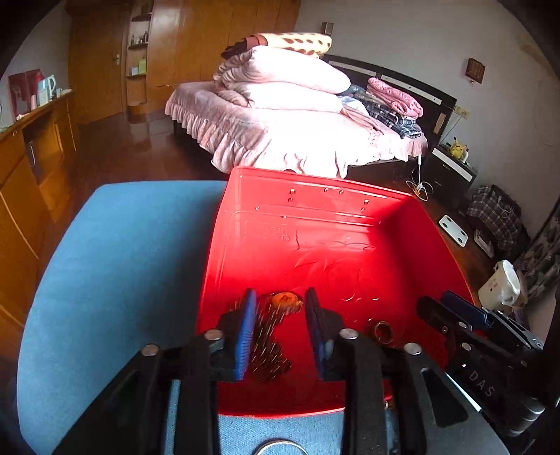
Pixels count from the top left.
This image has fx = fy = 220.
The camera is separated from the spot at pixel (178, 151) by 149cm.
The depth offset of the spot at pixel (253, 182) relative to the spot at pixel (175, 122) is -143cm.
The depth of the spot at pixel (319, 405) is 13cm.
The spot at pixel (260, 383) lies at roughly 14cm from the camera.
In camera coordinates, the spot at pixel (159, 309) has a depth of 16cm.
